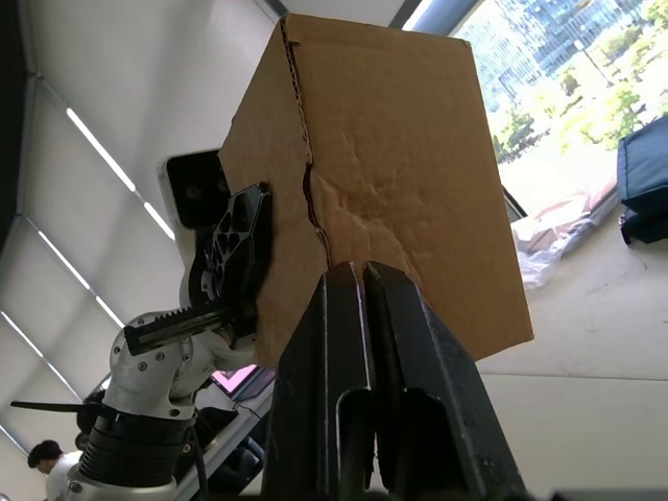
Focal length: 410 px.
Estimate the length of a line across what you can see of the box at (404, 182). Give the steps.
True span ≈ 7.6 cm
Edges: (273, 207), (496, 165)
Apparent span = sqrt((496 - 273)^2 + (207 - 165)^2) = 227 px
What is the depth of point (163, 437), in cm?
25.7
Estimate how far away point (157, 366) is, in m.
0.252
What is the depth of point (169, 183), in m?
0.218
